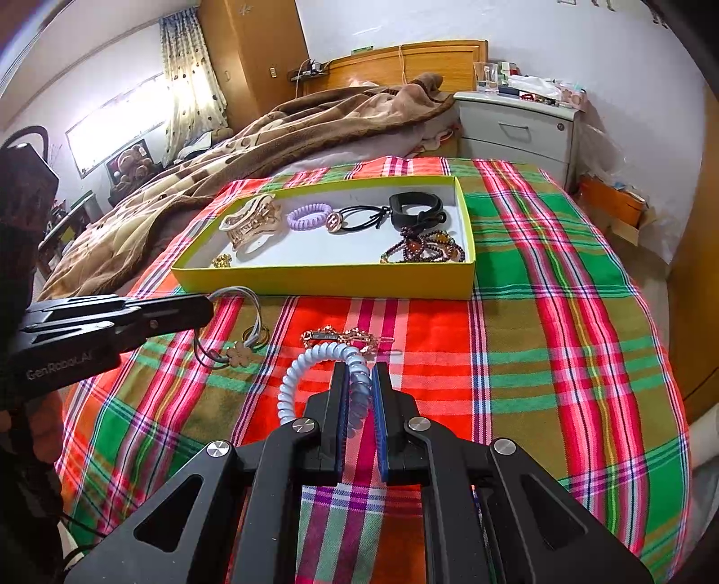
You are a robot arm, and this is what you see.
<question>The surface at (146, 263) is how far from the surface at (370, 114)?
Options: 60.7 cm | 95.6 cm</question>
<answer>95.6 cm</answer>
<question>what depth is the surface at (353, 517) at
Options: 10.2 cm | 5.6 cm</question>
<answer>10.2 cm</answer>
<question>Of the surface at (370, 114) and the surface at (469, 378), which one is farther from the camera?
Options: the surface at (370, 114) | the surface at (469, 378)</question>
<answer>the surface at (370, 114)</answer>
